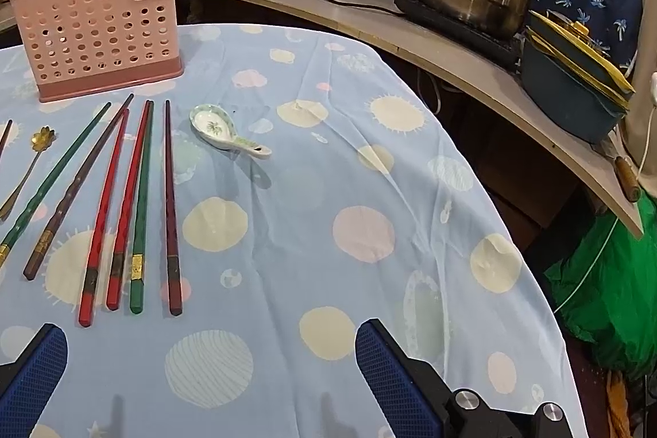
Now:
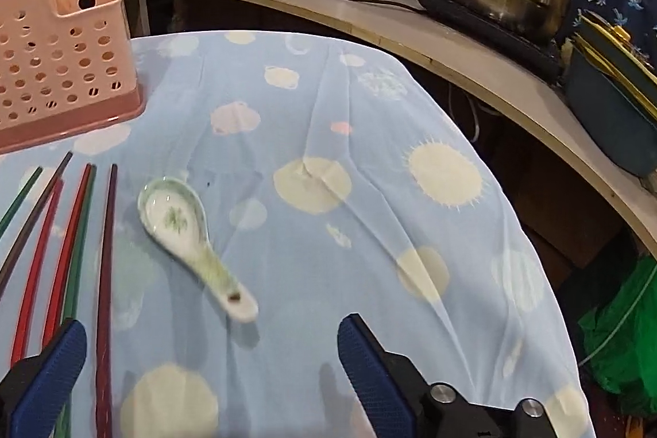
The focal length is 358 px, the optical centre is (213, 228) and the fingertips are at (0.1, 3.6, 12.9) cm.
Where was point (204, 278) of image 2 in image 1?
[237, 148]
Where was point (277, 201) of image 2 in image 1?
[279, 120]
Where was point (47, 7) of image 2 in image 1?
out of view
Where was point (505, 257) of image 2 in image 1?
[439, 159]
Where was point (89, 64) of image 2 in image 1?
[149, 35]
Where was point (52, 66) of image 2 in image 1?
[123, 34]
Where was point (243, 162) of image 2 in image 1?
[257, 102]
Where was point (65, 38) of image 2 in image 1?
[136, 15]
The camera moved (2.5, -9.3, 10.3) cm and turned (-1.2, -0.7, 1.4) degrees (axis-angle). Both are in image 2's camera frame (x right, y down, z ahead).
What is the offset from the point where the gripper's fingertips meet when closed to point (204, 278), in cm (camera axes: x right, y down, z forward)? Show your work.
In image 1: (237, 148)
Lens distortion: small
Corrected for the turn = (237, 148) rotated by (1.2, 0.7, -1.4) degrees = (239, 139)
Parallax in y = 139 - 278 = -139 px
Pixels from centre = 139 - 228 = -89 px
Depth = (focal length * move down - pixels from centre * move ahead) / parallax = (358 * (-9.3) - (-89) * 10.3) / (-139) = (-3329.4 - (-916.7)) / (-139) = -2412.7 / (-139) = 17.4 cm
Right of the camera = (x - centre x) * depth / focal length = (204 - 213) * 17.4 / 358 = -0.4 cm
Down from the camera = (y - centre y) * depth / focal length = (278 - 228) * 17.4 / 358 = 2.4 cm
Offset = (right, down, depth) - fingertips = (-0.4, 2.4, 17.4) - (0.1, 3.6, 12.9) = (-0.5, -1.2, 4.5) cm
Would the fingertips close on that exact spot? no
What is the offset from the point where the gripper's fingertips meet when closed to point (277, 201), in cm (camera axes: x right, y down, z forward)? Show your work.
In image 1: (279, 120)
Lens distortion: too large to triangulate
Depth ~ 21.7 cm
Right of the camera = (x - centre x) * depth / focal length = (277 - 213) * 21.7 / 358 = 3.9 cm
Down from the camera = (y - centre y) * depth / focal length = (201 - 228) * 21.7 / 358 = -1.6 cm
Offset = (right, down, depth) - fingertips = (3.9, -1.6, 21.7) - (0.1, 3.6, 12.9) = (3.8, -5.2, 8.8) cm
Would the fingertips close on that exact spot? no
